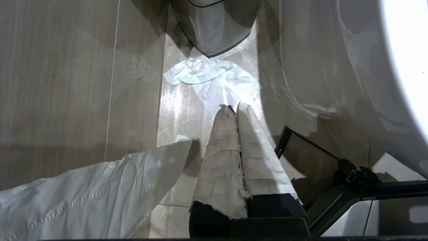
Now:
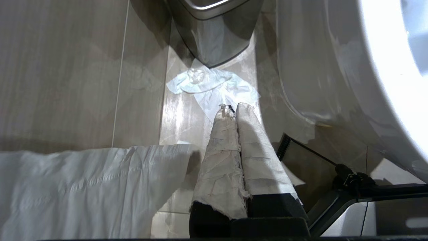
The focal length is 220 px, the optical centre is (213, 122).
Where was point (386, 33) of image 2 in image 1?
[408, 23]
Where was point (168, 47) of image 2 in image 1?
[165, 35]
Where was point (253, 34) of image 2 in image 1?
[255, 21]
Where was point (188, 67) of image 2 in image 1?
[187, 56]
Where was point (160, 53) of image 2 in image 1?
[156, 41]
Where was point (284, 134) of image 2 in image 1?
[285, 127]
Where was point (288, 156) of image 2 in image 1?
[289, 149]
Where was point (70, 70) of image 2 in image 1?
[55, 63]
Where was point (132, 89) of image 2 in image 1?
[126, 80]
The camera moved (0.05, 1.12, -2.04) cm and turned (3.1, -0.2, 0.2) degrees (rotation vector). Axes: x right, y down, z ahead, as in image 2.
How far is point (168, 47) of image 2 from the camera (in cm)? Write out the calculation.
Same point in image 1: (165, 35)
Lens distortion: small
With the camera's turn undone = (165, 35) rotated by (-3.1, 0.2, -0.2) degrees = (166, 49)
Disparity in x = 166 - 168 = -2 px, too small to triangulate
Depth: about 66.8 cm
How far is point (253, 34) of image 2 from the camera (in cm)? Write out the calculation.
Same point in image 1: (255, 21)
Lens distortion: small
With the camera's turn undone = (255, 21) rotated by (-3.1, 0.2, -0.2) degrees = (255, 35)
Disparity in x = 255 - 253 = 2 px, too small to triangulate
Depth: about 66.6 cm
